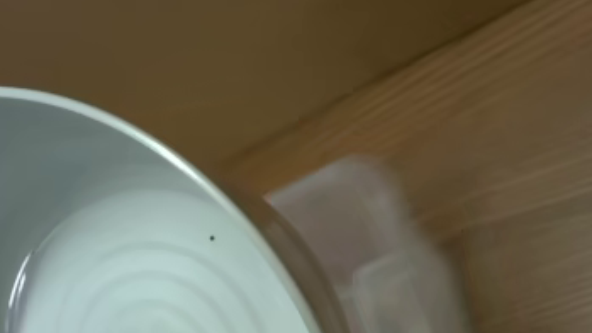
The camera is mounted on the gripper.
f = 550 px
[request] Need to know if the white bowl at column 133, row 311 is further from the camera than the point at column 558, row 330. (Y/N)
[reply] N
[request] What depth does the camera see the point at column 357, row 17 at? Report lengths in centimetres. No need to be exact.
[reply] Around 41 centimetres
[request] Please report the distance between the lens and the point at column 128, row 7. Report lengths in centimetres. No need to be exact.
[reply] Around 37 centimetres
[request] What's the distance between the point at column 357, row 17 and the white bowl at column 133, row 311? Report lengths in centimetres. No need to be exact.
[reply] Around 32 centimetres
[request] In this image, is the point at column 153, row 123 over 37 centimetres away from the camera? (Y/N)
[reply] Y
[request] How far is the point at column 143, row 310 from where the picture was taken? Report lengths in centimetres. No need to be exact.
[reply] Around 13 centimetres
